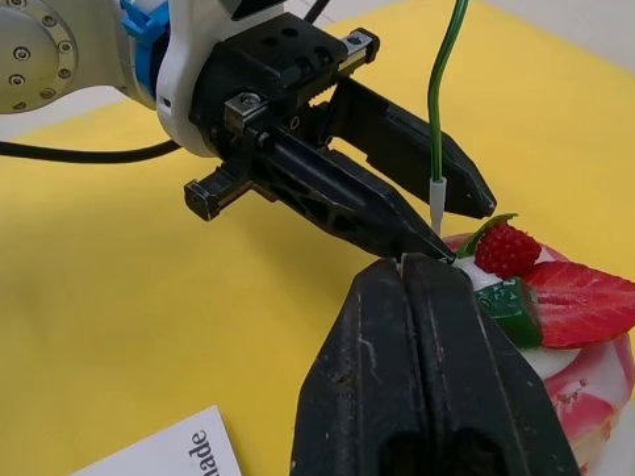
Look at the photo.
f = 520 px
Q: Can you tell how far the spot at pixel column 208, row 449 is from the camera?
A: approximately 205 millimetres
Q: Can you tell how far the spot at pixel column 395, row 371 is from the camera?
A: approximately 64 millimetres
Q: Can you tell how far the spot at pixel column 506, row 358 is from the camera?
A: approximately 67 millimetres
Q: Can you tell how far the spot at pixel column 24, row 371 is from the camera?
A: approximately 251 millimetres
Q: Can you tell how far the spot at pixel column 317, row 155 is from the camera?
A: approximately 169 millimetres
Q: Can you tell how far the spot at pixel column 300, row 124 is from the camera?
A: approximately 198 millimetres
